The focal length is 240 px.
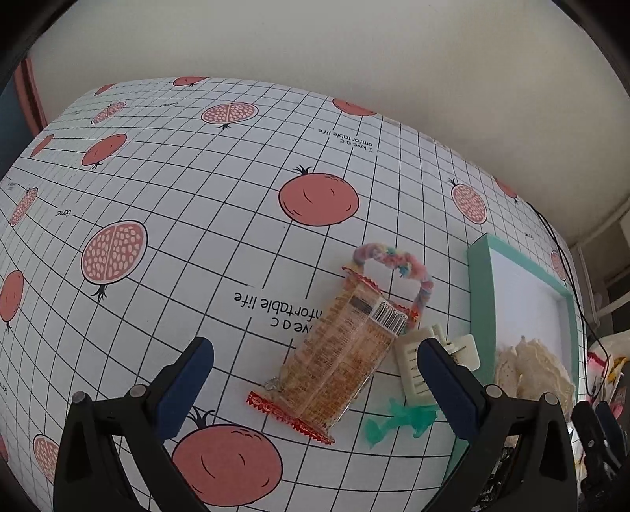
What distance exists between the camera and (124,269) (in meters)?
0.139

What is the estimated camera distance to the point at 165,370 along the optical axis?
71 millimetres

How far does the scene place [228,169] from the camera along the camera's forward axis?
0.196 m

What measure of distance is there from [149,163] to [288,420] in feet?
0.831

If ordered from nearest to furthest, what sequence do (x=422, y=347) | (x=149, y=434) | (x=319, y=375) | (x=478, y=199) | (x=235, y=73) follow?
(x=149, y=434) → (x=422, y=347) → (x=319, y=375) → (x=478, y=199) → (x=235, y=73)

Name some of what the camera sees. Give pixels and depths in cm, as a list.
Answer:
- small green plastic toy [398, 421]: 13.0 cm
- snack packet [338, 354]: 11.8 cm

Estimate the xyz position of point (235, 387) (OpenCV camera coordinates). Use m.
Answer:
(-0.046, 0.069, 0.125)

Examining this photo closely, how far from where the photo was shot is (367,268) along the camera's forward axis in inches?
6.96

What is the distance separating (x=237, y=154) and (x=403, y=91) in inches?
11.45

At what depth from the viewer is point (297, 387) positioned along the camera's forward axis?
0.116 meters

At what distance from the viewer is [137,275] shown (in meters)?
0.141

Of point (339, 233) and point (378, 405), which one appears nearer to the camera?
point (378, 405)

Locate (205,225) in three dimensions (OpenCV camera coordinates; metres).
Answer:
(-0.082, -0.033, 0.167)

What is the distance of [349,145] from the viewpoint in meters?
0.242

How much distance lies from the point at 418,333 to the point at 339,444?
0.281 ft

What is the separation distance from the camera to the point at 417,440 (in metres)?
0.126

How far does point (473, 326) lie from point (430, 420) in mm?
87

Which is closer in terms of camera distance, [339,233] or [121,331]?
[121,331]
